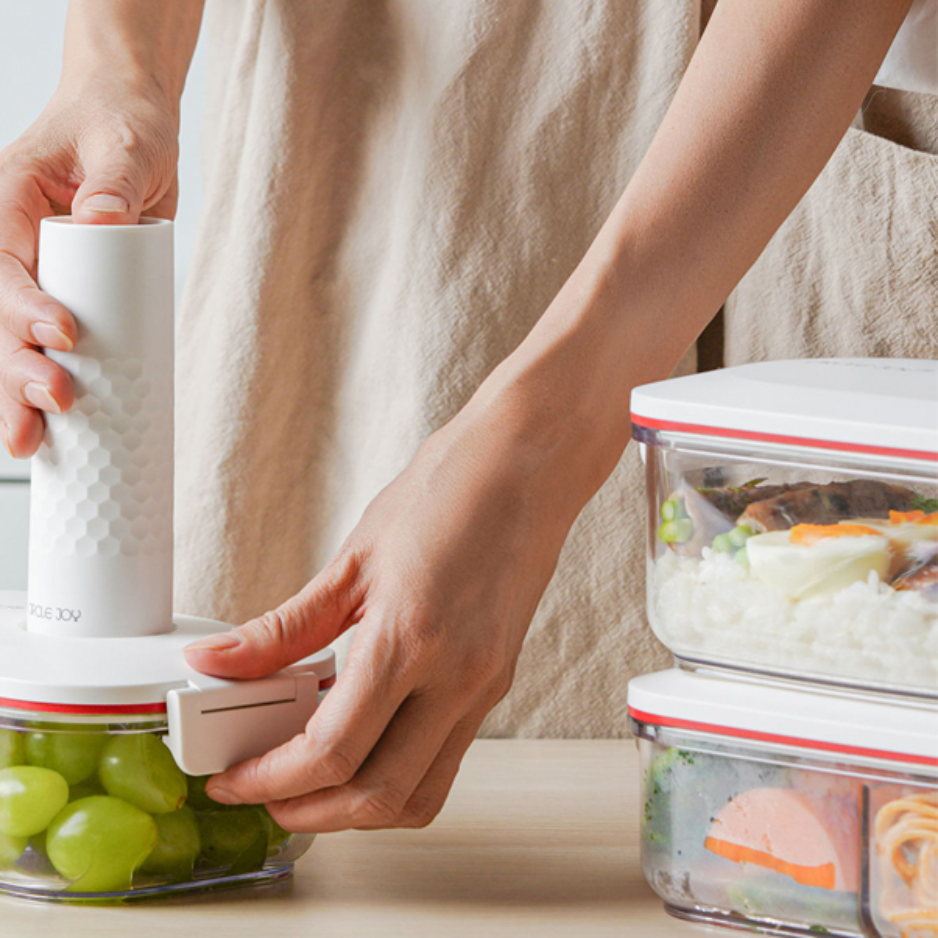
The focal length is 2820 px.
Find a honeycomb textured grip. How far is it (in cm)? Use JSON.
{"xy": [106, 437], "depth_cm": 94.1}
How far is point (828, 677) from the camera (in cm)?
86.9
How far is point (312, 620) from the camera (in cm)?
92.4
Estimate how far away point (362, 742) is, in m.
0.903
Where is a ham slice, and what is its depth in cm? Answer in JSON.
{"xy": [792, 835], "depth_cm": 87.0}
